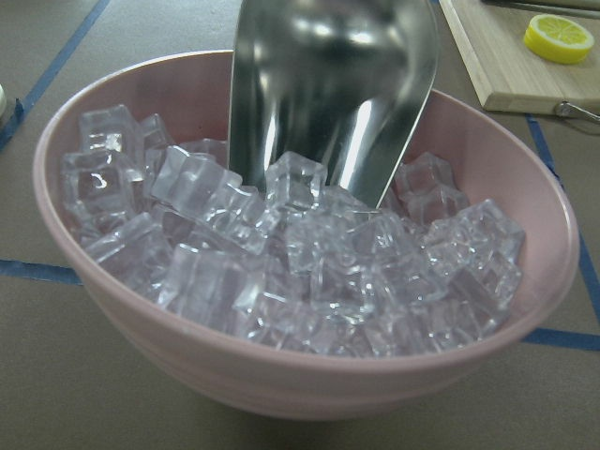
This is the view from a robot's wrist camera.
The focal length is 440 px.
**Question:** Say the depth of the spot at [200, 368]. Measure in millimetres. A rough figure will do. Format: JSON
**Answer:** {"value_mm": 126}

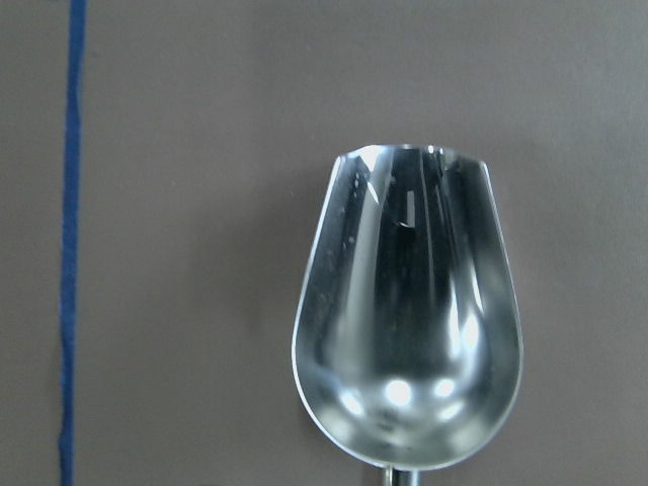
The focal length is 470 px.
**Question:** Say the depth of the spot at [422, 144]. Measure in millimetres. A rough figure will do. Format: JSON
**Answer:** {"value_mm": 243}

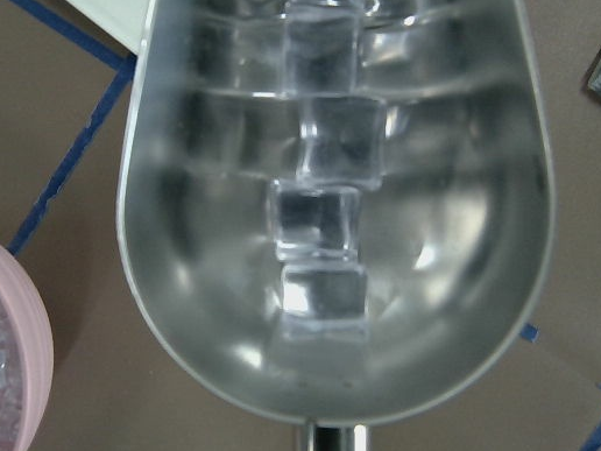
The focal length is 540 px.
**Question:** Say the depth of the spot at [151, 417]. Measure in millimetres. A rough figure will do. Format: JSON
**Answer:** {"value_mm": 367}

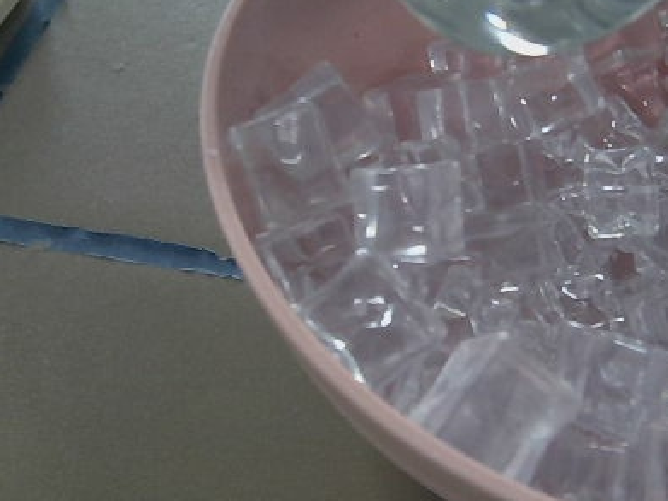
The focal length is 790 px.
**Question:** Say the depth of the spot at [330, 380]. Measure in millimetres. A rough figure will do. Format: JSON
**Answer:** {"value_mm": 137}

